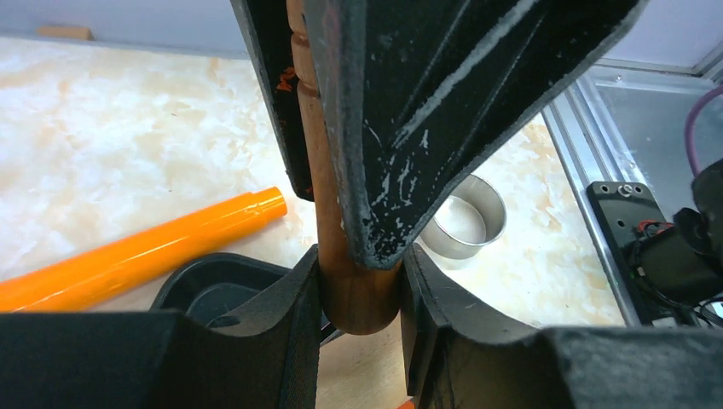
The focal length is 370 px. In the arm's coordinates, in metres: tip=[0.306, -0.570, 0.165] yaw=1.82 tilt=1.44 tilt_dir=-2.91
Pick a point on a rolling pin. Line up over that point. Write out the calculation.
Rolling pin: pixel (76, 283)
Spot straight below the gripper: (367, 252)
Offset right in the image ≈ -0.170 m
Offset up in the image ≈ 0.017 m (as if seen from straight overhead; perspective puts the point's pixel below the landing spot)
Image right, in the arm's axes = (cos(yaw), sin(yaw)) = (cos(1.82), sin(1.82)) = (-0.247, 0.969)
Image up, in the arm's axes = (-sin(yaw), cos(yaw)) = (-0.969, -0.247)
Move = offset right × image right + offset up × image up = -0.170 × (-0.247, 0.969) + 0.017 × (-0.969, -0.247) = (0.026, -0.169) m
Target = tip + move = (0.306, -0.570) + (0.026, -0.169) = (0.332, -0.739) m
Length of the move = √(0.026² + (-0.169)²) = 0.171 m
Lined up to begin with (within 0.02 m)? 0.171 ≥ 0.02, so no
